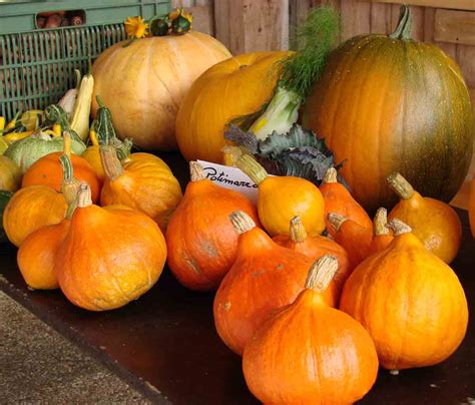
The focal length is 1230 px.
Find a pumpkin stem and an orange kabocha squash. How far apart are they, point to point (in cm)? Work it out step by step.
Pumpkin stem: at (322, 273), depth ≈ 146.2 cm
Orange kabocha squash: at (408, 304), depth ≈ 151.1 cm
Offset in the image plane ≈ 11.7 cm
Depth offset = 151.1 − 146.2 = 4.9 cm
Straight-line distance = √(offset in the image plane² + depth offset²) = √(11.7² + 4.9²) = 12.7 cm
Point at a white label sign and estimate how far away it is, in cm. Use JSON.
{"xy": [230, 178], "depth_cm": 196.3}
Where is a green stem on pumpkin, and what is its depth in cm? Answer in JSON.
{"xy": [403, 24], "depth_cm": 210.7}
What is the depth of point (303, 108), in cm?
221.4
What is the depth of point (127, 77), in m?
2.72
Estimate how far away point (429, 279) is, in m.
1.51
